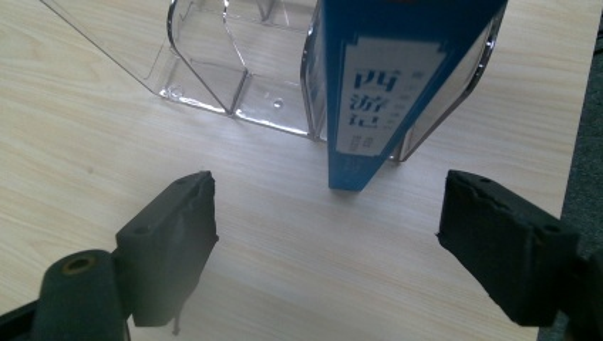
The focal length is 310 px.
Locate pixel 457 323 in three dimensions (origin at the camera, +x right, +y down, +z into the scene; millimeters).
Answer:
(117, 115, 230)

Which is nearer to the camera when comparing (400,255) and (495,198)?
(495,198)

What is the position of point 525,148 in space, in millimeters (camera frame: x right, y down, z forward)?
(184, -18, 251)

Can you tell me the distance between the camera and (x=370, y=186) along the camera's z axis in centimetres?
25.8

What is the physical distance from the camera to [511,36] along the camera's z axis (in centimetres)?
27.1

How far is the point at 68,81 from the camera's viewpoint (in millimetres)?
311

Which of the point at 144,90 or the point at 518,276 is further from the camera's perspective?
the point at 144,90

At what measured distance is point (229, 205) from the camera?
0.267m

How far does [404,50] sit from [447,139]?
0.223 meters

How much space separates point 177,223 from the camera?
0.074 m

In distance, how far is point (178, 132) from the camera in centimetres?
28.7

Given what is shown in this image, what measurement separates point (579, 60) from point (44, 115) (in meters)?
0.496

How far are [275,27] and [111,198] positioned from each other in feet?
0.725

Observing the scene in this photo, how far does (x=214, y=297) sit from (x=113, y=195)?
0.133 metres

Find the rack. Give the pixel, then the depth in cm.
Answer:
(235, 64), 29.4 cm

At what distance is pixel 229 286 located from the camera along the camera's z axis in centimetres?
25.3

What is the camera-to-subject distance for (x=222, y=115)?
286 millimetres

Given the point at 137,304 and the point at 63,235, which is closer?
the point at 137,304
